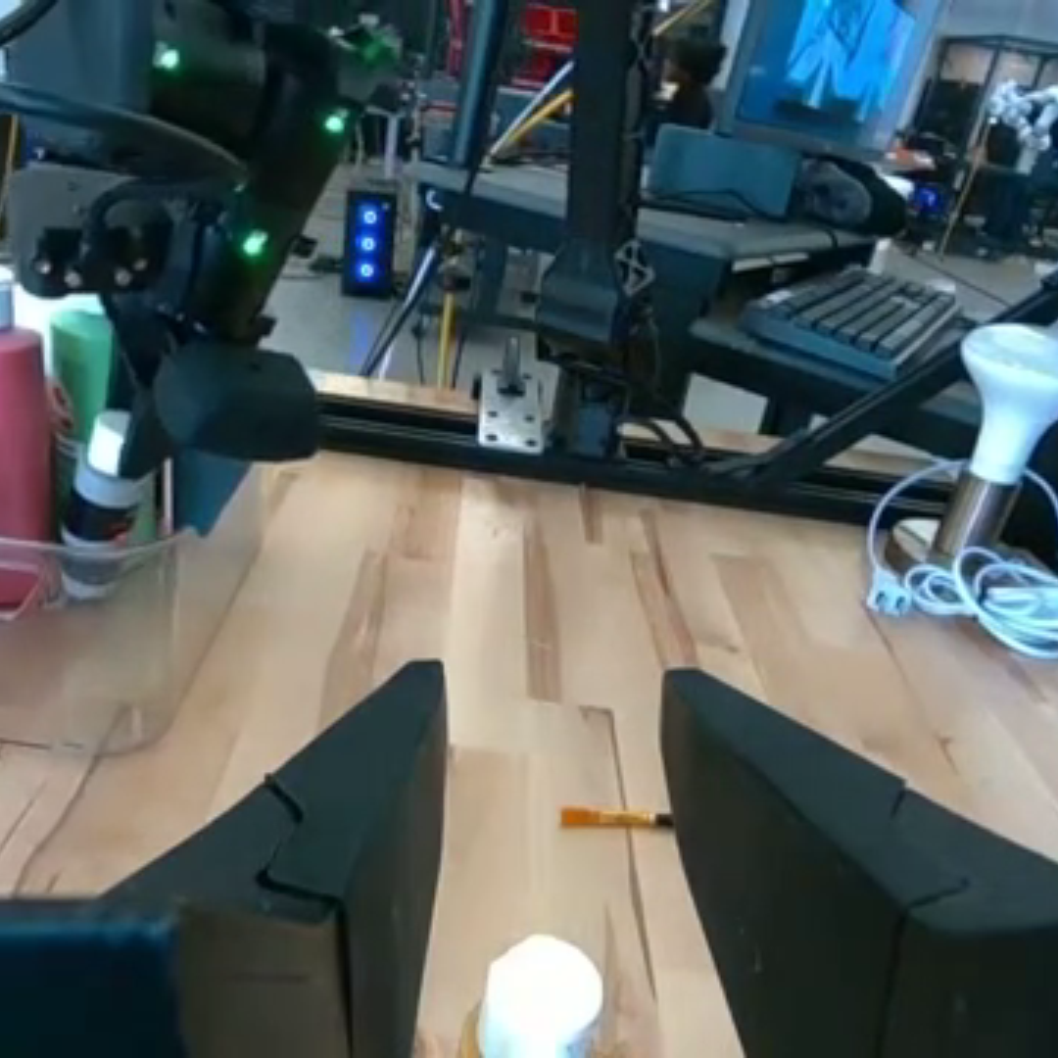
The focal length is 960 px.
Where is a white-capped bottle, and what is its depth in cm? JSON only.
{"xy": [545, 997], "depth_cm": 21.6}
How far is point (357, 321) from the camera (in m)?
3.63
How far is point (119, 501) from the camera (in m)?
0.46
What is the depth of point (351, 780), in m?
0.08
